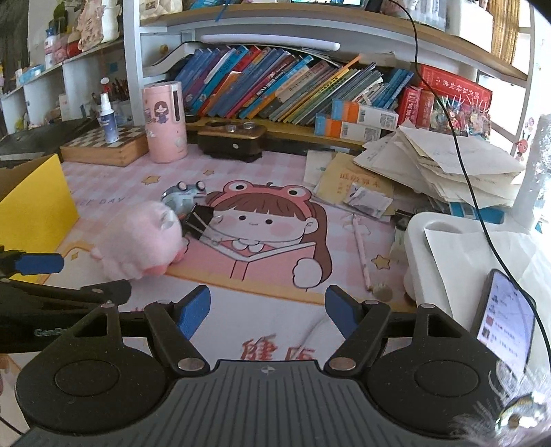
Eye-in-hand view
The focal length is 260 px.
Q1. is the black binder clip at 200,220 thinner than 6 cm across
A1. yes

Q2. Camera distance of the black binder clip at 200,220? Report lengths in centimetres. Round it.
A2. approx. 32 cm

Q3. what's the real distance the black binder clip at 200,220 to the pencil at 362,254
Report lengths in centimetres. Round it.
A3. approx. 21 cm

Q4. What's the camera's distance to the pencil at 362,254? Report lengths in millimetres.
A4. approx. 304 mm

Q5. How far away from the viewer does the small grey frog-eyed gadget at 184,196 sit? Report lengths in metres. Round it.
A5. approx. 0.31 m

